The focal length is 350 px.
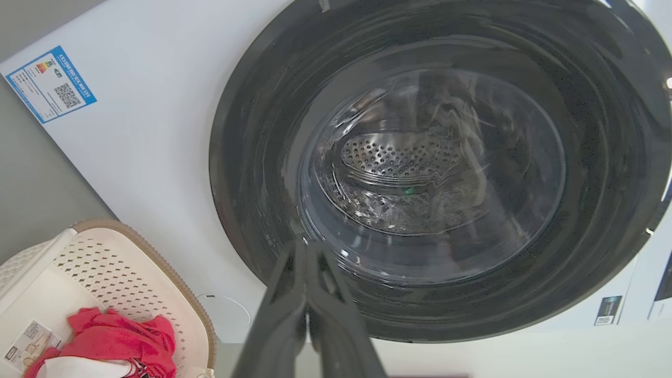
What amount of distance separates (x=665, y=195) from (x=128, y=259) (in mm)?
599

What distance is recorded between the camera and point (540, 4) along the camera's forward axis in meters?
0.261

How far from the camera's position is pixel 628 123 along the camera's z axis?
0.986 feet

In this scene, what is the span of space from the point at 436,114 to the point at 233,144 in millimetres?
216

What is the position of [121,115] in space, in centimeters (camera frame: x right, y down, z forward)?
(-25.2, -8.7, 38.8)

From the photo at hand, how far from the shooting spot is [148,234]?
1.651ft

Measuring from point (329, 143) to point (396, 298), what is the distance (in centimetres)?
23.8

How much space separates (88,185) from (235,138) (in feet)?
0.981

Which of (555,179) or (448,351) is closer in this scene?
(555,179)

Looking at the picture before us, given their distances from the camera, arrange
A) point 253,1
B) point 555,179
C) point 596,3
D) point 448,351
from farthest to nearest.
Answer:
1. point 448,351
2. point 555,179
3. point 253,1
4. point 596,3

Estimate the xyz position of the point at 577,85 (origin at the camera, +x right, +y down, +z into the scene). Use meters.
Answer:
(0.198, -0.085, 0.295)

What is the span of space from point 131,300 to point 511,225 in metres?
0.526

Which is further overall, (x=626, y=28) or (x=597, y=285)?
(x=597, y=285)

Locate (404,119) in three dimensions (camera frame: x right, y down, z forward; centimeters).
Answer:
(7.3, -7.4, 38.2)

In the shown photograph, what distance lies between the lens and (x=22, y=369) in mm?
362

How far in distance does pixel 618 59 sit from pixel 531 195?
164 mm

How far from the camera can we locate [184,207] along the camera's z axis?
46.0 centimetres

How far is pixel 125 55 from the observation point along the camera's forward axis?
1.133ft

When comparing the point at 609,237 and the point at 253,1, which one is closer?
the point at 253,1

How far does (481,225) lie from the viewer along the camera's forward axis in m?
0.454

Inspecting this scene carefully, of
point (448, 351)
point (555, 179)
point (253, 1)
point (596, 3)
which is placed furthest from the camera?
point (448, 351)

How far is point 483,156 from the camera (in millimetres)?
397

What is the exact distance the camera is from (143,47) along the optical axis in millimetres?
340
